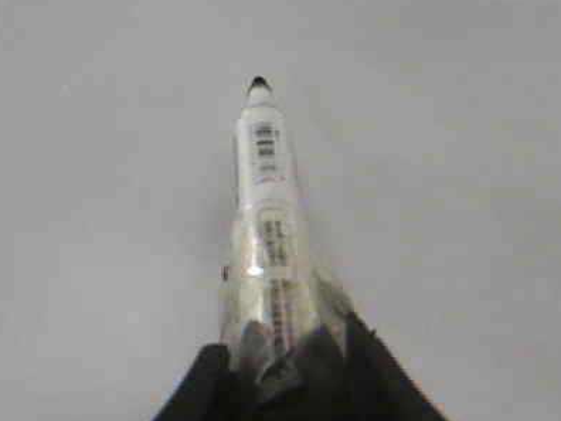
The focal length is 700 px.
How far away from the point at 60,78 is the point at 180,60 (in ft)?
0.177

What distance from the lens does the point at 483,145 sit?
0.227 metres

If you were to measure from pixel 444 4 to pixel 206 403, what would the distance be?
0.166m

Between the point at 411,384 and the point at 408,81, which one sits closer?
the point at 411,384

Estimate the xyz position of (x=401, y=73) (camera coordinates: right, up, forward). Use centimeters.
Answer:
(4.0, 4.5, 23.0)

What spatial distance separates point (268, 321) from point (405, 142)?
131mm

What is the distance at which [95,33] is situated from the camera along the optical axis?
10.41 inches

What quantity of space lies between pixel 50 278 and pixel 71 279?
0.011m

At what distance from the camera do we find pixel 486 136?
226 mm

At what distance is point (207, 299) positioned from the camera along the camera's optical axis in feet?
0.912

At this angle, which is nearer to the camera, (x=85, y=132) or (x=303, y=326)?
(x=303, y=326)

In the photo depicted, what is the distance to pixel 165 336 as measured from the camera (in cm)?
28.9

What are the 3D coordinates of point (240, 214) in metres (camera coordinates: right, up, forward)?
(-0.009, -0.001, 0.160)

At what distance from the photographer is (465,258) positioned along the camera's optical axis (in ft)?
0.782

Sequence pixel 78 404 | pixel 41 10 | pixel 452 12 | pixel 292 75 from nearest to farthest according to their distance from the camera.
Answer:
1. pixel 452 12
2. pixel 292 75
3. pixel 41 10
4. pixel 78 404

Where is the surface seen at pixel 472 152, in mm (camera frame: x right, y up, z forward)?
(63, 19, 229)

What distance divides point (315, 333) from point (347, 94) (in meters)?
0.138

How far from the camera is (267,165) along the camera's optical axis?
0.183 meters

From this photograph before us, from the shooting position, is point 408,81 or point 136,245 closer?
point 408,81

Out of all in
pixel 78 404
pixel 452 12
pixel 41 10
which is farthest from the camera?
pixel 78 404

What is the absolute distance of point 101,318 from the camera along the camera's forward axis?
0.975ft

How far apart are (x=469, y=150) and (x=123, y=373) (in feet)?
0.565

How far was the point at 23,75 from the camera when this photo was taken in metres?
0.281
